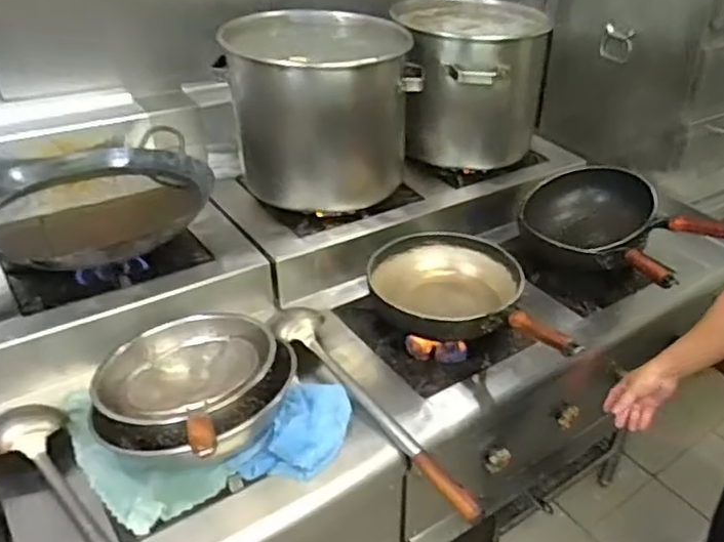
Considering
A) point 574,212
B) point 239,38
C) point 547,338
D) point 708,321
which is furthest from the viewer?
point 574,212

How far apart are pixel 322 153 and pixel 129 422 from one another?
2.094 feet

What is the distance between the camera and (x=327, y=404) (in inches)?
39.21

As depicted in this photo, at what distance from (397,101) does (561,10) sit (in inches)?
29.06

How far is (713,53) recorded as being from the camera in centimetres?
143.7

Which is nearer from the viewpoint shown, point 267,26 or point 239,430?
point 239,430

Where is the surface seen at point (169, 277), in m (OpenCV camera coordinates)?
(-0.329, 0.012, 1.197)

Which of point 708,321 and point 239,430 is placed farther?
point 708,321

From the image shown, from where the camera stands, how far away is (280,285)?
4.123 ft

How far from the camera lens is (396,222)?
4.592ft

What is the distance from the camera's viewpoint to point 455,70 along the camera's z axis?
134.5 centimetres

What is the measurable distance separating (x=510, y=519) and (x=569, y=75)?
1.21 m

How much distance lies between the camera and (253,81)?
4.175 feet

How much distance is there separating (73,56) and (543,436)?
1.20 metres

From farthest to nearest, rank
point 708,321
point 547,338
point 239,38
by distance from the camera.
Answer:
point 239,38 → point 708,321 → point 547,338

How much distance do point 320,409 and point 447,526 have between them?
350mm

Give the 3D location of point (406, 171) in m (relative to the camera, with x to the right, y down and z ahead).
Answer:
(0.104, -0.224, 1.480)

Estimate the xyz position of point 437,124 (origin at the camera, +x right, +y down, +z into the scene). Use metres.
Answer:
(0.169, -0.323, 1.439)

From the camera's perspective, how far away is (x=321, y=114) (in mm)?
1279

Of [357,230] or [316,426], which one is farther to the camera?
[357,230]

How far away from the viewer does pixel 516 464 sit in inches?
51.31

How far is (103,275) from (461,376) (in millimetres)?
696

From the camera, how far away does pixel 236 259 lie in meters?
1.25
